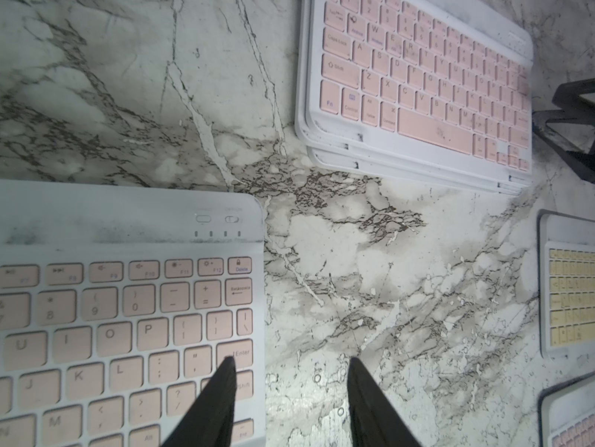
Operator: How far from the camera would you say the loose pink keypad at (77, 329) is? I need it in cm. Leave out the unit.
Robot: 11.3
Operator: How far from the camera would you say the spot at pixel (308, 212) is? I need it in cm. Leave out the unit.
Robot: 17.0
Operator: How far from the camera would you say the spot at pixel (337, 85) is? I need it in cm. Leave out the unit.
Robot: 16.3
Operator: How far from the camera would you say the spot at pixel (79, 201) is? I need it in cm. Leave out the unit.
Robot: 11.4
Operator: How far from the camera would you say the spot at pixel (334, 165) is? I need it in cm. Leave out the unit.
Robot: 17.4
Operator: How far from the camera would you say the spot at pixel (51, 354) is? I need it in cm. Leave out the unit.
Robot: 10.9
